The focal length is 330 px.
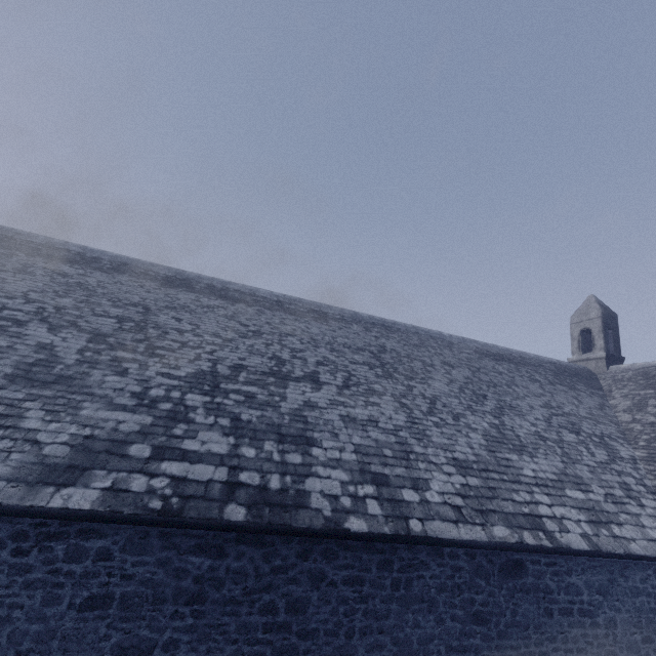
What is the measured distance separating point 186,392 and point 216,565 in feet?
10.9

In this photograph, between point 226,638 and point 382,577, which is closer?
point 226,638

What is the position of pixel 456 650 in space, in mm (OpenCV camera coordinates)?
(2228, 5582, 5680)

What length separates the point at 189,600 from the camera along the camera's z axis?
4.80 m

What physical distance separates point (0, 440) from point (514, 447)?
10.8 metres

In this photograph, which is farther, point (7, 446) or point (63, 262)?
point (63, 262)

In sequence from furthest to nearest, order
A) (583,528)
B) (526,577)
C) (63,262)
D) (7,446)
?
(63,262), (583,528), (526,577), (7,446)

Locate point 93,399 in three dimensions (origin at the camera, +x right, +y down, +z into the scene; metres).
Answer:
(-4.42, 1.35, 6.20)

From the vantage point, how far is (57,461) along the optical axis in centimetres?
499

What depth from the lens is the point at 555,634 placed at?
6.24 metres

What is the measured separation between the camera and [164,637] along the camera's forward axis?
462 centimetres

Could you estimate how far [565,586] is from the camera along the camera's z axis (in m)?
6.52

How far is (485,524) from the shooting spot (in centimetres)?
640

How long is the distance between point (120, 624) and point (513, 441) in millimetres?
9256

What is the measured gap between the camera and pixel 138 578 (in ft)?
15.4

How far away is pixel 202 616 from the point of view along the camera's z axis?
4797 millimetres

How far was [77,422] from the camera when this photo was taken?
18.5ft

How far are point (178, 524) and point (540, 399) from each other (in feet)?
39.8

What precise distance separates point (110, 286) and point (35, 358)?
4.03 metres

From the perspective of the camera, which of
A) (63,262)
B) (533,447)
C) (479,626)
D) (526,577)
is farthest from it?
(63,262)

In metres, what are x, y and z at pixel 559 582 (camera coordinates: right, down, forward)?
(4.58, 5.05, 6.50)

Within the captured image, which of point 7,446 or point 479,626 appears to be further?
point 479,626

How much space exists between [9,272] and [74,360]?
462 cm
